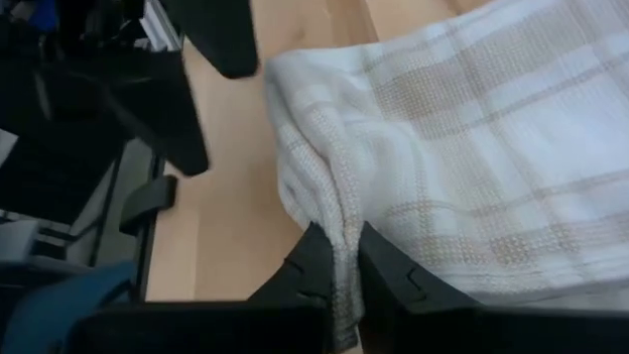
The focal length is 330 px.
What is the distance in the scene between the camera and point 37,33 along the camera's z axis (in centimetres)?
14.6

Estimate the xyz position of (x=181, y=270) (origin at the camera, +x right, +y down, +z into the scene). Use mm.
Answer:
(-81, 57, 200)

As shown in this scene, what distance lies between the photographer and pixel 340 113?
14.0 centimetres

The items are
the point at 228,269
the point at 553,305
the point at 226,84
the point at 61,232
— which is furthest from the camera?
the point at 61,232

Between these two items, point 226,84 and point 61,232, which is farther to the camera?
point 61,232

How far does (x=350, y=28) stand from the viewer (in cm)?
21.2

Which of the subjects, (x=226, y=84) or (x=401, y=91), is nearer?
(x=401, y=91)

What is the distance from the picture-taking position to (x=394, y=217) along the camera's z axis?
113 mm

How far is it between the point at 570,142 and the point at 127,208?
0.908 ft

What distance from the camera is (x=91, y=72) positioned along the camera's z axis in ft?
0.482

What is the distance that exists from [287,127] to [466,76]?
0.085m

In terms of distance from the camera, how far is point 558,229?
108mm

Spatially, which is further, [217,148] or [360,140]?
[217,148]

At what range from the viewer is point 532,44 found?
14.2 centimetres

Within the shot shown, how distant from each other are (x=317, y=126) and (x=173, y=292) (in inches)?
5.60

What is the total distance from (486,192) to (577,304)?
0.144 feet

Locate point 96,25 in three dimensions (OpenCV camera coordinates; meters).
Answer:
(-0.102, -0.070, 0.151)

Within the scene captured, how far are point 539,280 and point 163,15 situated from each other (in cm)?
37.5

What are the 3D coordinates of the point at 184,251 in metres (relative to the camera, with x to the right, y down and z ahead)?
(-0.082, 0.047, 0.206)

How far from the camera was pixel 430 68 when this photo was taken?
0.154m

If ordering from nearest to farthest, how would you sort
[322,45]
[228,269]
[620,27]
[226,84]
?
[620,27] → [228,269] → [322,45] → [226,84]

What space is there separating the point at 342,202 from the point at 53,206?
271.4cm

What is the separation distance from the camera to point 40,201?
2.110 metres
